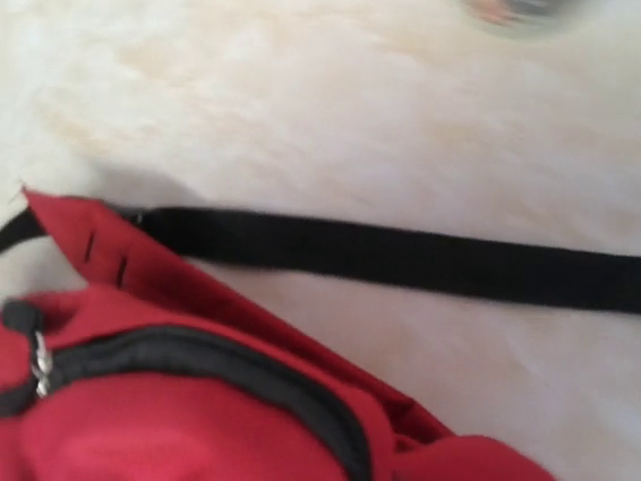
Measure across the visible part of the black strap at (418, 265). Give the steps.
Physical size ≈ 2.4 cm
Opposite edges: (416, 288), (423, 233)
Size in the image = √((423 − 416)² + (288 − 233)²) = 55 px
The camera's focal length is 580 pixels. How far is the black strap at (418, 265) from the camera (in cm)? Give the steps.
Distance = focal length × physical size / size in the image = 580 × 2.4 / 55 = 25.3 cm
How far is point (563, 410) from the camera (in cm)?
22.3
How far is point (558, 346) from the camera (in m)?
0.228
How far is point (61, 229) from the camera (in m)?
0.275
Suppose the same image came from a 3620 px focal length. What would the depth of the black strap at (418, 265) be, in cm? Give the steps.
Distance = focal length × physical size / size in the image = 3620 × 2.4 / 55 = 158.0 cm
